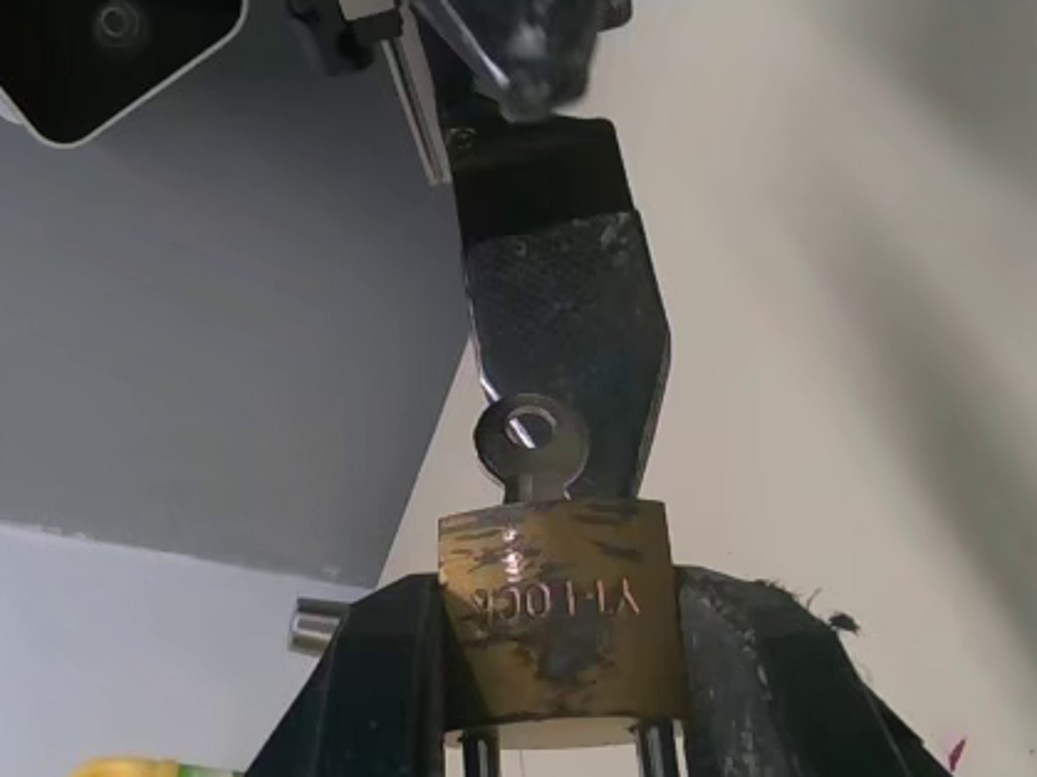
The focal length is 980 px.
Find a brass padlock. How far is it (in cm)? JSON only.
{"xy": [558, 585], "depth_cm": 9.4}
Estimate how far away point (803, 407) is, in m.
0.230
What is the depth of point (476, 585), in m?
0.096
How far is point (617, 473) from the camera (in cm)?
11.6
